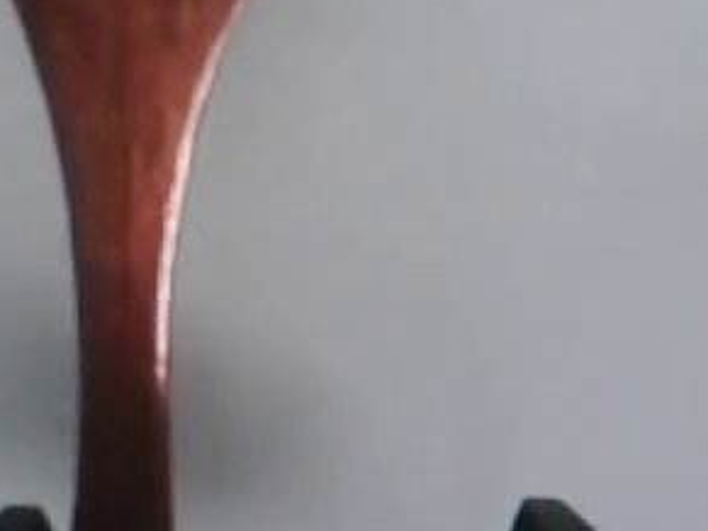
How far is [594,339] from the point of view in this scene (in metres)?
0.132

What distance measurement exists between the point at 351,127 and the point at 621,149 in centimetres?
2.8

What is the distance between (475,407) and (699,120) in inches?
1.53

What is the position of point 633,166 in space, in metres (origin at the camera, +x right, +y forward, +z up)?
(0.029, 0.125, 0.010)

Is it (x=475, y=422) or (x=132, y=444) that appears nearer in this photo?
(x=132, y=444)

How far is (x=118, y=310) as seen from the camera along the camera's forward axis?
100 mm

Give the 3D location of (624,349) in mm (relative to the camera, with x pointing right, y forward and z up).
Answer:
(29, 133, -9)

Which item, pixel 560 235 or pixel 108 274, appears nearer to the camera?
pixel 108 274

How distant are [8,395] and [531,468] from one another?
0.197ft

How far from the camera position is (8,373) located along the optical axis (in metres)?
0.132

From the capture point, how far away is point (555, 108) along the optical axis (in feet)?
0.403

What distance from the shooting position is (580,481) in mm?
139

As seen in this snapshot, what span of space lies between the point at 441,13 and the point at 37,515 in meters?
0.063

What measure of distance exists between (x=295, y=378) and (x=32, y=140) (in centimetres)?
3.9

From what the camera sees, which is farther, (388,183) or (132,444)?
(388,183)

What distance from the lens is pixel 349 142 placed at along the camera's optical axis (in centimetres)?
12.4

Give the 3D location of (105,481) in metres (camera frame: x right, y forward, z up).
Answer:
(-0.021, 0.101, -0.018)

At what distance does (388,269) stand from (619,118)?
2.8 cm

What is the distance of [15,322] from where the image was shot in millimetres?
130

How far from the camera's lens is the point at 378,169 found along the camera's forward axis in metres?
0.125

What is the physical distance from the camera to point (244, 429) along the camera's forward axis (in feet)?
0.445
